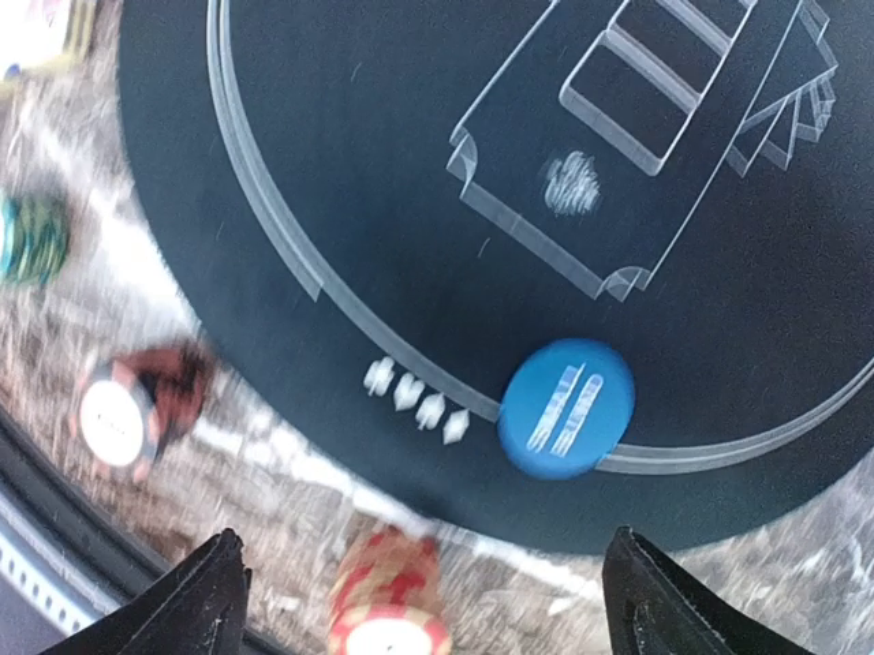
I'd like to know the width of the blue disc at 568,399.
Approx. 5.4 centimeters.
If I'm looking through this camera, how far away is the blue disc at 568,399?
Approx. 15.8 centimeters.
